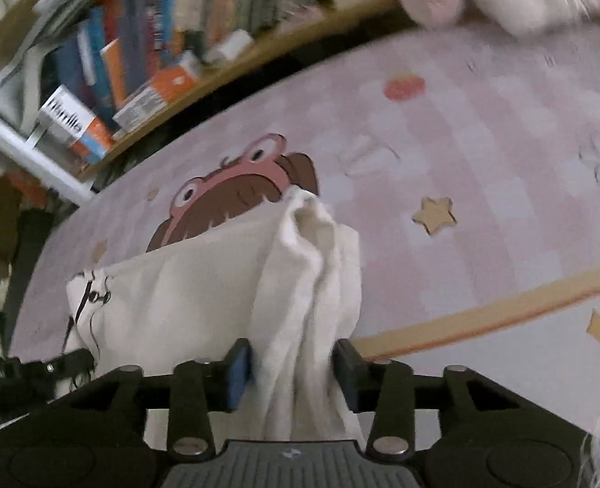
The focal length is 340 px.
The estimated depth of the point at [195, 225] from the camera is 30.2 centimetres.
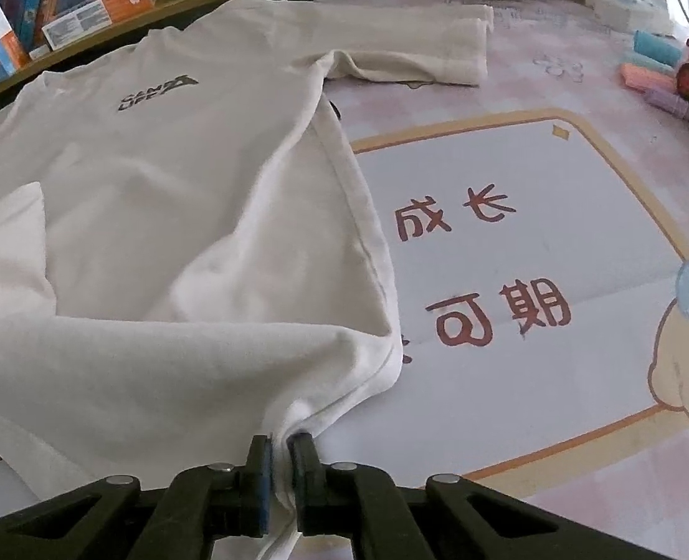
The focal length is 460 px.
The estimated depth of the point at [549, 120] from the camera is 27.8 centimetres.
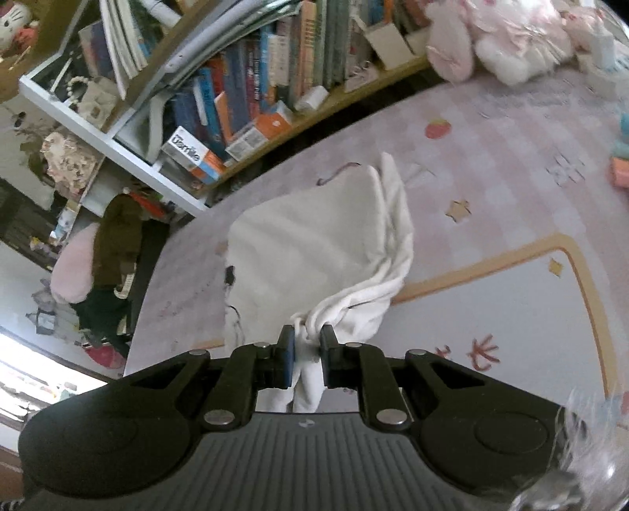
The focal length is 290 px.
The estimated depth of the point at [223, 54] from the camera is 43.8 centimetres.
